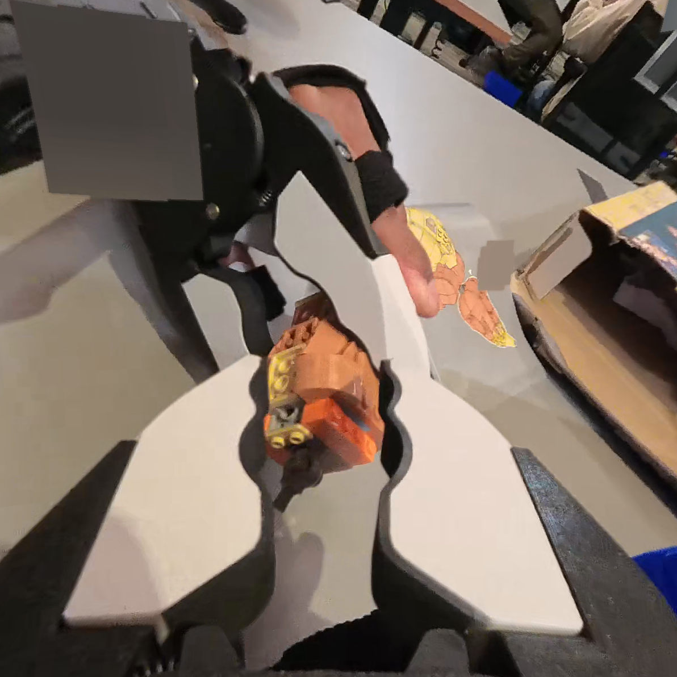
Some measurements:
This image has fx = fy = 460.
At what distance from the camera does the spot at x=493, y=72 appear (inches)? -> 151.8 inches
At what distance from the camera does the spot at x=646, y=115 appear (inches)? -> 73.0 inches
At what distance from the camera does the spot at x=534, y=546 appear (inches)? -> 2.8 inches
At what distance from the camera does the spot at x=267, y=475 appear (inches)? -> 8.4 inches
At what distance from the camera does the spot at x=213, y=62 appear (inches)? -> 6.7 inches
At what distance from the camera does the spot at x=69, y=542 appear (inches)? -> 2.6 inches
